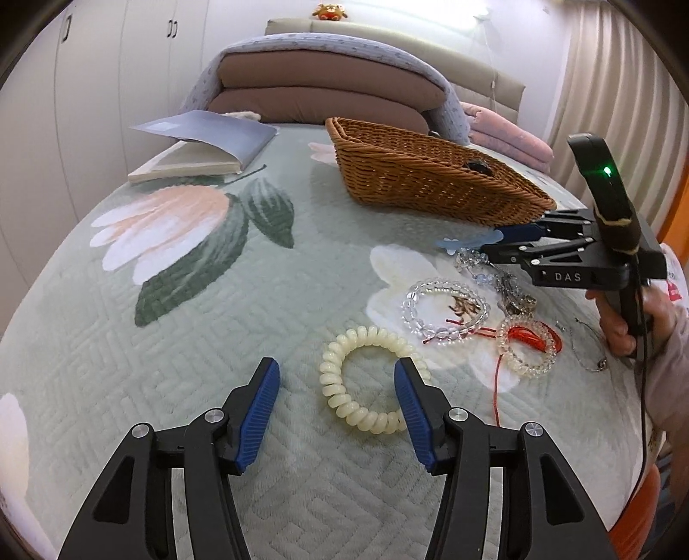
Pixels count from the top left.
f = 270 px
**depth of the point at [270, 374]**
In camera coordinates, the point at [270, 374] has a depth of 10.5 cm.

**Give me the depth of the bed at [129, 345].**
The estimated depth of the bed at [129, 345] from the camera is 11.2 cm.

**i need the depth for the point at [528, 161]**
The distance between the lens and the point at [528, 161] is 109.0 cm.

